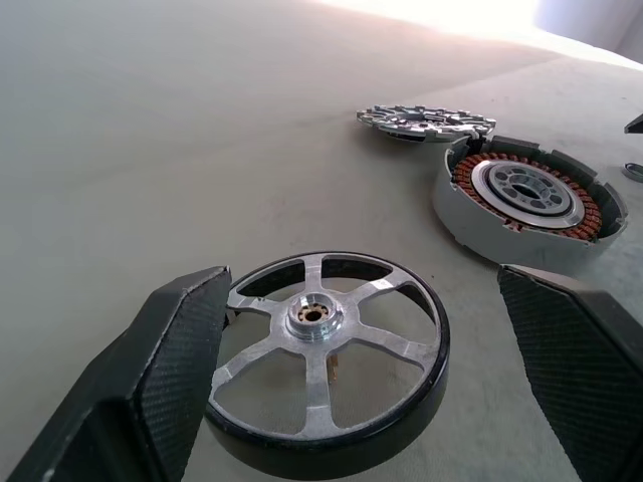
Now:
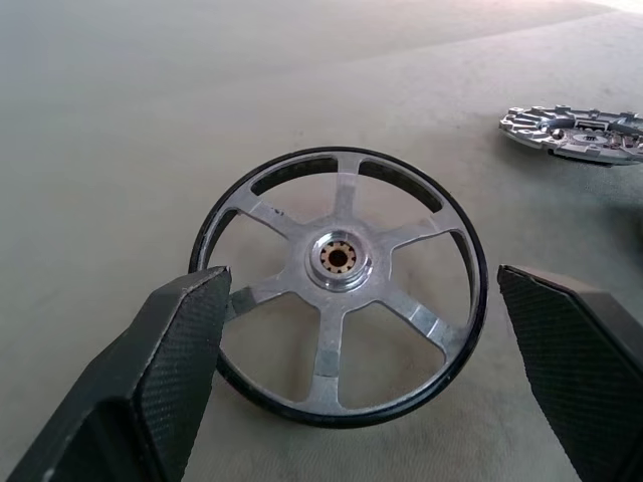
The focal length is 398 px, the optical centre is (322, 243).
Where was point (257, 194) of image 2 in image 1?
moved
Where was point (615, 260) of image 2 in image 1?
hidden
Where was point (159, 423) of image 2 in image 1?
on the gripper
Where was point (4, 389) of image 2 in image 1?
out of view
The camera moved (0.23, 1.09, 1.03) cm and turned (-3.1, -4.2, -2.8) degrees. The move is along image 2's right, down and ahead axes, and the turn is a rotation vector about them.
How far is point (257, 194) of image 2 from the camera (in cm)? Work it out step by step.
Match in image 1: it moved, so can't triangulate
Depth by eye ≈ 12.7 cm
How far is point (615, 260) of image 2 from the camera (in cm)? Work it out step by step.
Match in image 1: hidden, so can't triangulate
Depth by eye ≈ 15.6 cm
